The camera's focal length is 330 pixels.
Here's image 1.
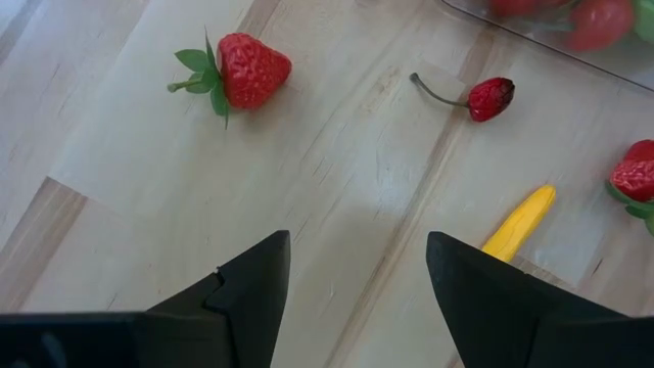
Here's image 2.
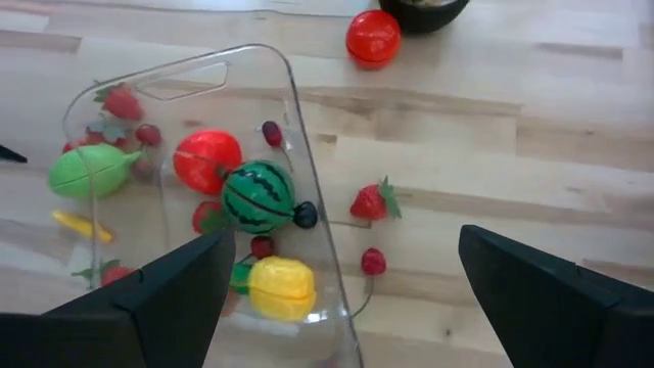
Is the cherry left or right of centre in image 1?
Right
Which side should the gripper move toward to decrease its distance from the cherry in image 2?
Left
